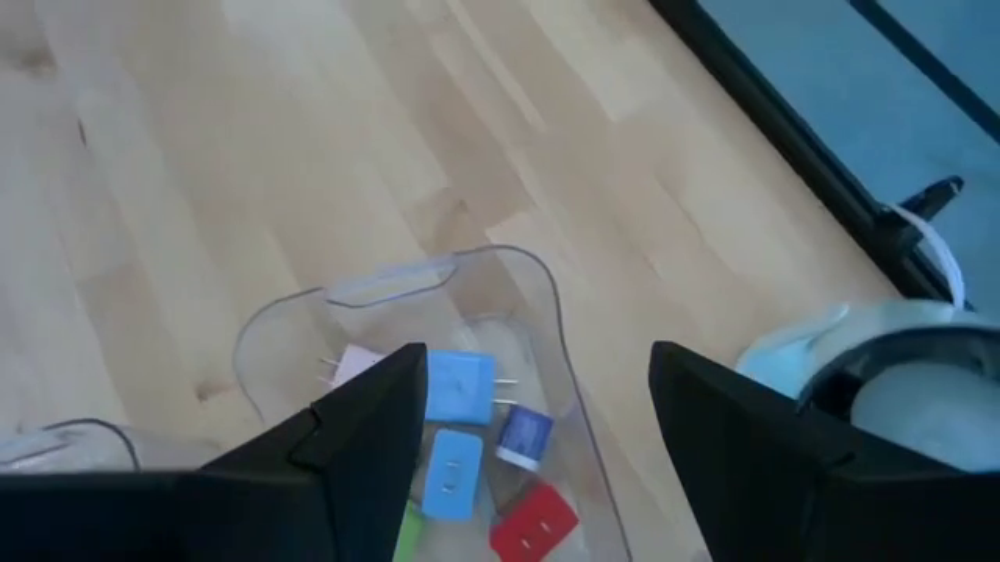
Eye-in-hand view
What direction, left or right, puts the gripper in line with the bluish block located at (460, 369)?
left
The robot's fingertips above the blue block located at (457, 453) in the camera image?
yes
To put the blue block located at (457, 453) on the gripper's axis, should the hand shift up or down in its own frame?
down
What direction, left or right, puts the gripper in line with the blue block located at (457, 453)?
left
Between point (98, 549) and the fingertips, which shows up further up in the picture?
the fingertips
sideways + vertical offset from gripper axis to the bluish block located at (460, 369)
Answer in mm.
left by 35 and down by 114
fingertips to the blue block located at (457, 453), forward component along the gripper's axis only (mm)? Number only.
137
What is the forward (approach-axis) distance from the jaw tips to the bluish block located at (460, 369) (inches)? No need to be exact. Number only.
7
